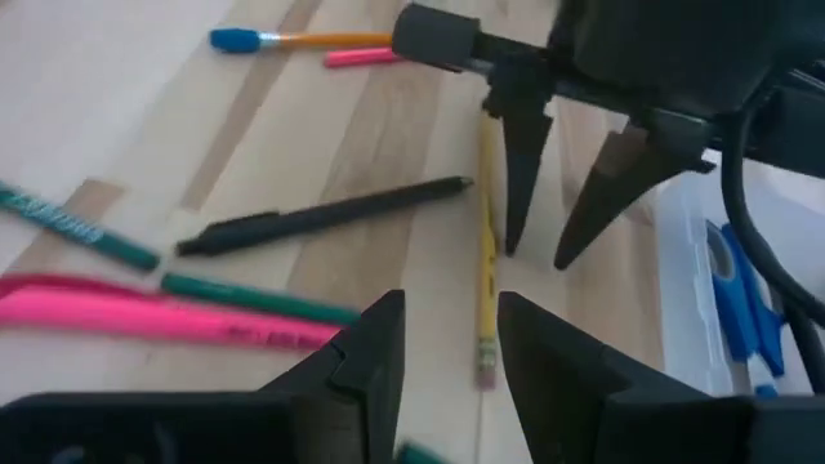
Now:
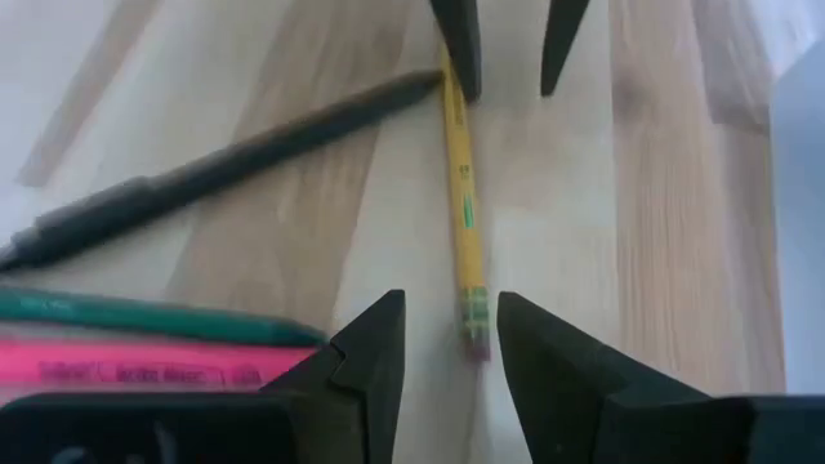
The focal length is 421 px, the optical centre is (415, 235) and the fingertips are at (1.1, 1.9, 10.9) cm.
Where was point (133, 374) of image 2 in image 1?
[278, 338]
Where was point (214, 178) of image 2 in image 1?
[314, 222]
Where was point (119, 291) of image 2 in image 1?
[254, 285]
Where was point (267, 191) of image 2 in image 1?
[346, 235]
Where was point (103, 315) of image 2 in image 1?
[251, 297]
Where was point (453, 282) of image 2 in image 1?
[474, 331]
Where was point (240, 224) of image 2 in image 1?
[330, 253]
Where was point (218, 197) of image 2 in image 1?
[315, 234]
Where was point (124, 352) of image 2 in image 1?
[270, 323]
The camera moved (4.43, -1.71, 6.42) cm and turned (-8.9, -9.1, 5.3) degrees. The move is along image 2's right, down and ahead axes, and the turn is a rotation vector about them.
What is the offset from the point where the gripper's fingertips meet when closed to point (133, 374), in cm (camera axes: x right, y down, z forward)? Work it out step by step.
Same point in image 1: (278, 338)
Lens distortion: small
Corrected for the turn = (278, 338) rotated by (8.9, 9.1, -5.3) degrees = (358, 277)
Parallax in x = 358 - 133 = 225 px
Pixels from centre = 358 - 415 = -57 px
Depth = (focal length * move right - pixels from centre * move ahead) / parallax = (421 * 4.43 - (-57) * 6.42) / 225 = (1865.03 - (-365.94)) / 225 = 2230.97 / 225 = 9.9 cm
Right of the camera = (x - centre x) * depth / focal length = (133 - 415) * 9.9 / 421 = -6.6 cm
Down from the camera = (y - centre y) * depth / focal length = (374 - 235) * 9.9 / 421 = 3.3 cm
From the fingertips = (right, down, depth) - fingertips = (-6.6, 3.3, 9.9) - (1.1, 1.9, 10.9) = (-7.7, 1.4, -1.0) cm
Would the fingertips close on that exact spot? no
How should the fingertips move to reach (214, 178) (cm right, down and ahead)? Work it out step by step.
Same point in image 1: (314, 222)
Lens distortion: small
Corrected for the turn = (314, 222) rotated by (8.9, 9.1, -5.3) degrees = (378, 163)
Parallax in x = 378 - 214 = 164 px
Pixels from centre = 378 - 415 = -37 px
Depth = (focal length * move right - pixels from centre * move ahead) / parallax = (421 * 4.43 - (-37) * 6.42) / 164 = (1865.03 - (-237.54)) / 164 = 2102.57 / 164 = 12.8 cm
Right of the camera = (x - centre x) * depth / focal length = (214 - 415) * 12.8 / 421 = -6.1 cm
Down from the camera = (y - centre y) * depth / focal length = (178 - 235) * 12.8 / 421 = -1.7 cm
From the fingertips = (right, down, depth) - fingertips = (-6.1, -1.7, 12.8) - (1.1, 1.9, 10.9) = (-7.2, -3.6, 1.9) cm
Would the fingertips close on that exact spot? no
